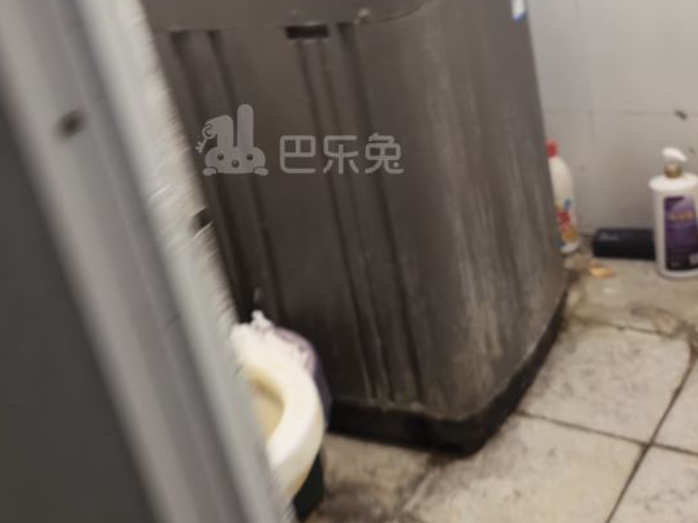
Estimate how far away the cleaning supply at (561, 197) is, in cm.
214.8
